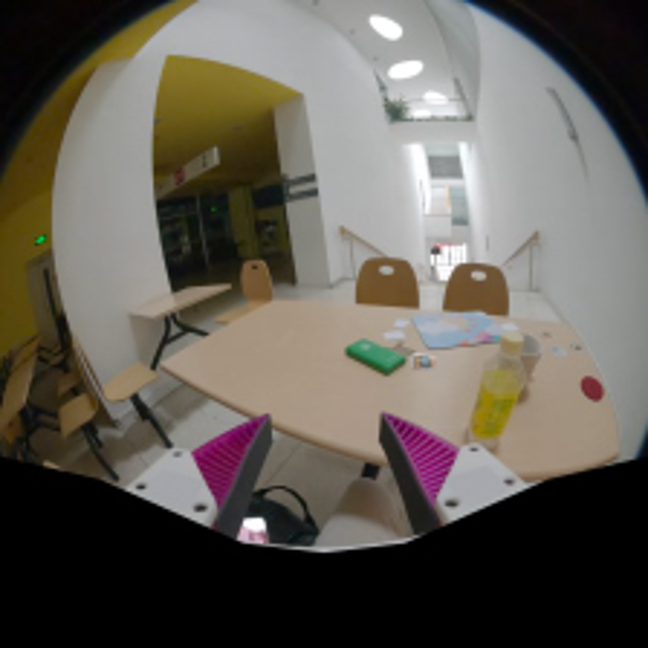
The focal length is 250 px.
Query: What's the depth to the surface at (218, 426)? In m, please. Answer in JSON.
Result: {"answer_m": 1.4}
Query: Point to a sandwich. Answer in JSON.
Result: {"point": null}
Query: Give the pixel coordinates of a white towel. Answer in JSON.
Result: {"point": null}
Query: Which is further off, the surface at (195, 394) or the surface at (140, 380)? Answer in JSON.
Result: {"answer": "surface at (195, 394)"}
